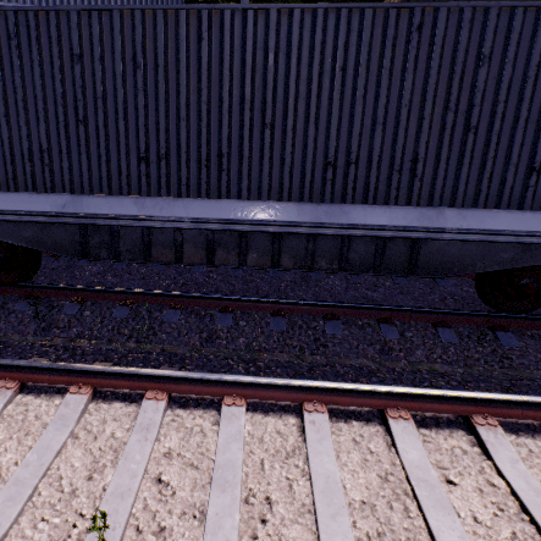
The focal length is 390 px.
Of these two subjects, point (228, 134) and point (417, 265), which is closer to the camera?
point (228, 134)

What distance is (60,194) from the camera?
5.18 m

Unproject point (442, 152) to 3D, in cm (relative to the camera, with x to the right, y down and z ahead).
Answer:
(215, -152, 517)

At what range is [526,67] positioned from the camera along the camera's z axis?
4.88 meters

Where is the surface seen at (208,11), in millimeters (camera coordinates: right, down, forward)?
(-770, -3180, 4531)

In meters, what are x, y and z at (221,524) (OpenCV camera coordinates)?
(-0.35, 1.72, 2.76)

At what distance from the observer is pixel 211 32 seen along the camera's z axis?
4.64 meters

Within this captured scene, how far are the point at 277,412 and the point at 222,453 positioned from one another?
77cm

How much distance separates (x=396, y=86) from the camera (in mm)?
4916

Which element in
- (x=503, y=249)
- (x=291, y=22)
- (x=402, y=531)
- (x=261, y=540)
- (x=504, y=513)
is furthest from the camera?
(x=503, y=249)

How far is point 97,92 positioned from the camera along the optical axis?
4.79m

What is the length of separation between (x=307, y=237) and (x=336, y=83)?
1976 millimetres

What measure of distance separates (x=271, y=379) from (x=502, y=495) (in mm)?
1968

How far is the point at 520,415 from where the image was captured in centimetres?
404

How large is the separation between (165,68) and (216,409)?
4.12m

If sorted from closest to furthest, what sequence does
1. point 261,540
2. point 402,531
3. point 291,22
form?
point 261,540, point 402,531, point 291,22

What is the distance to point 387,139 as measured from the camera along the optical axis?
5127 mm

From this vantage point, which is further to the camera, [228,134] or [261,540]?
[228,134]

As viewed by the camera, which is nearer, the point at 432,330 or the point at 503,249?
the point at 503,249

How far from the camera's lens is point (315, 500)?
3.03 m

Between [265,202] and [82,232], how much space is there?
2.65 meters

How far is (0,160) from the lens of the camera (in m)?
5.08

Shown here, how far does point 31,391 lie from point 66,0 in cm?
1084
